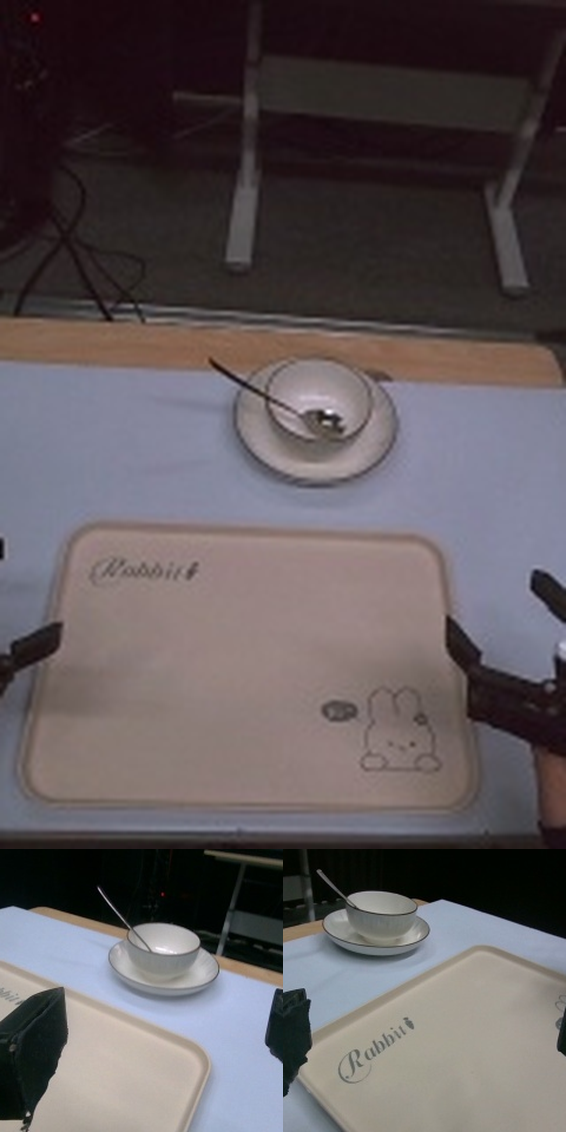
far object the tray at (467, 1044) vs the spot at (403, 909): spot at (403, 909)
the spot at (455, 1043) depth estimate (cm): 27.2
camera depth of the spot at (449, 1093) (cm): 22.2
